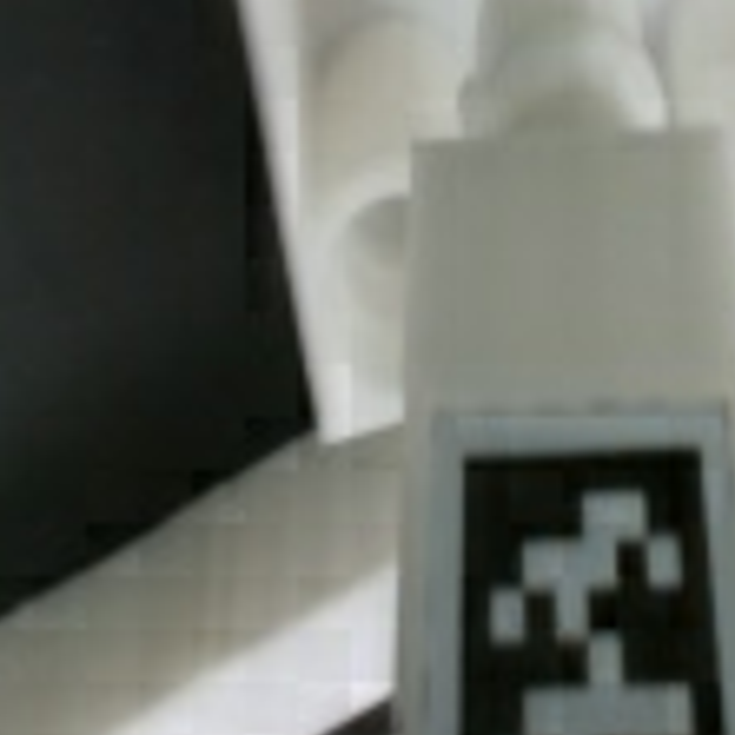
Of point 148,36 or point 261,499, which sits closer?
point 148,36

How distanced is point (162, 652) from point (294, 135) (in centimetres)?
8.3

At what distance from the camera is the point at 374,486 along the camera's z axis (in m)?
0.217

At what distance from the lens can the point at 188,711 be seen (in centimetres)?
21.8

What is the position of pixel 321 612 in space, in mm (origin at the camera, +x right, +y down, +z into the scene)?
(-9, 27, 210)

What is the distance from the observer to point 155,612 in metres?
0.231

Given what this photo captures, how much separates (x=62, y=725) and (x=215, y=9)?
92mm

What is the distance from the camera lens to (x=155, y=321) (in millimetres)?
220

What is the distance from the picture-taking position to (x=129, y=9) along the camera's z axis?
193mm

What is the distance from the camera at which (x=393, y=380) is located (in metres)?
0.189

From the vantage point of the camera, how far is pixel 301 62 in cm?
17.7

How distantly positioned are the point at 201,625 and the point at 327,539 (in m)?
0.028

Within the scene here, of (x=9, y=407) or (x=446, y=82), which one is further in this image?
(x=9, y=407)

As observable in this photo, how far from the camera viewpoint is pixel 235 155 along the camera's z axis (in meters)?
0.205

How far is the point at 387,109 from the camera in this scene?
7.11 inches

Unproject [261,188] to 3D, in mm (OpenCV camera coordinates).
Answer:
(-20, -20, 208)

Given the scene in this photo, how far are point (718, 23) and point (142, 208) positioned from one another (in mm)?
110

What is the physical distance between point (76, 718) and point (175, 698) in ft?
0.078

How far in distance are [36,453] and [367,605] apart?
0.074 metres

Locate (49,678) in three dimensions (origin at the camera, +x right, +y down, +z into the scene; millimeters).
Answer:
(-66, 37, 237)
